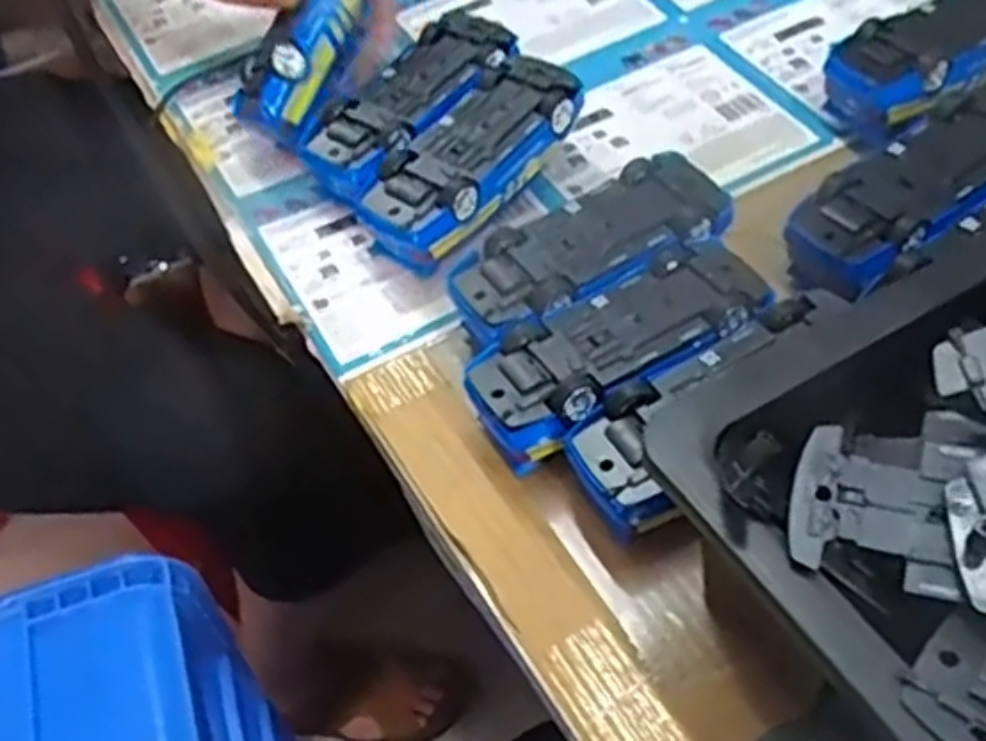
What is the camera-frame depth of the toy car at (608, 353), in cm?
42.9
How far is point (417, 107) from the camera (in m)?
0.516
